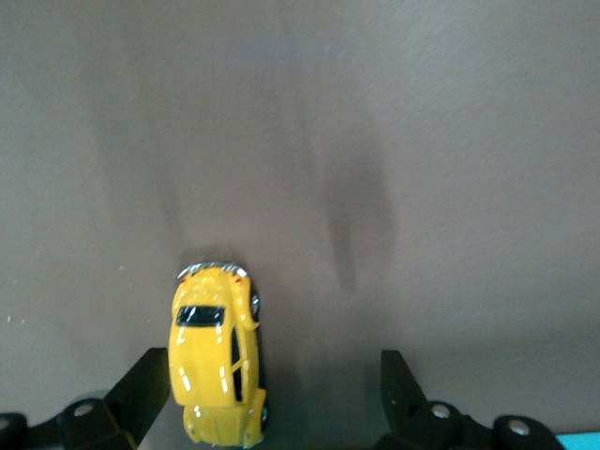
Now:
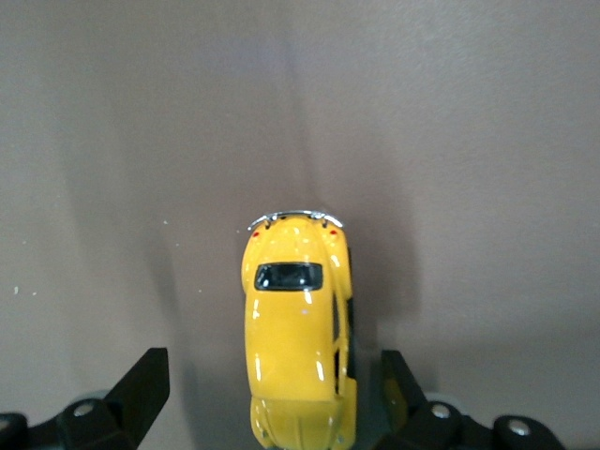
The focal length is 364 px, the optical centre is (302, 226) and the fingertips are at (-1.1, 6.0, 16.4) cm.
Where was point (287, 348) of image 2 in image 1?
[200, 369]
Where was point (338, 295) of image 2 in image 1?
[239, 328]
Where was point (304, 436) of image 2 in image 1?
[220, 433]
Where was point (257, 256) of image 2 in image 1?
[180, 299]
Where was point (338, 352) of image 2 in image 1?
[239, 371]
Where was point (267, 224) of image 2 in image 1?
[193, 273]
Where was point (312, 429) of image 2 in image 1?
[225, 429]
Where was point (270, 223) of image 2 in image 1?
[195, 272]
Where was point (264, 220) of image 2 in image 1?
[191, 270]
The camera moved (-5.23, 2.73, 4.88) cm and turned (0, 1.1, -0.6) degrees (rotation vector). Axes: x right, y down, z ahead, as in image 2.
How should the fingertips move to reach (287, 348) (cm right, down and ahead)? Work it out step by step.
Match in image 1: (200, 369)
Lens distortion: small
Corrected for the turn = (200, 369) rotated by (0, -1.1, 0.6) degrees = (191, 369)
Shift in x = 191 - 287 = -96 px
Pixels from centre = 191 - 302 = -111 px
Depth = (focal length · move right - pixels from centre · move ahead) / shift = (364 · (-5.23) - (-111) · 4.88) / (-96) = (-1903.72 - (-541.68)) / (-96) = -1362.04 / (-96) = 14.2 cm
Right of the camera = (x - centre x) · depth / focal length = (287 - 302) · 14.2 / 364 = -0.6 cm
Down from the camera = (y - centre y) · depth / focal length = (348 - 226) · 14.2 / 364 = 4.8 cm
Offset = (right, down, depth) - fingertips = (-0.6, 4.8, 14.2) - (-1.1, 6.0, 16.4) = (0.5, -1.2, -2.2) cm
Between the fingers? maybe
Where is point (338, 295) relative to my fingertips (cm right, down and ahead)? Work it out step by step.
Match in image 1: (239, 328)
Lens distortion: small
Corrected for the turn = (239, 328) rotated by (0, -1.1, 0.6) degrees = (231, 328)
Shift in x = 231 - 338 = -107 px
Pixels from centre = 231 - 302 = -71 px
Depth = (focal length · move right - pixels from centre · move ahead) / shift = (364 · (-5.23) - (-71) · 4.88) / (-107) = (-1903.72 - (-346.48)) / (-107) = -1557.24 / (-107) = 14.6 cm
Right of the camera = (x - centre x) · depth / focal length = (338 - 302) · 14.6 / 364 = 1.4 cm
Down from the camera = (y - centre y) · depth / focal length = (295 - 226) · 14.6 / 364 = 2.8 cm
Offset = (right, down, depth) - fingertips = (1.4, 2.8, 14.6) - (-1.1, 6.0, 16.4) = (2.5, -3.2, -1.8) cm
Between the fingers? no
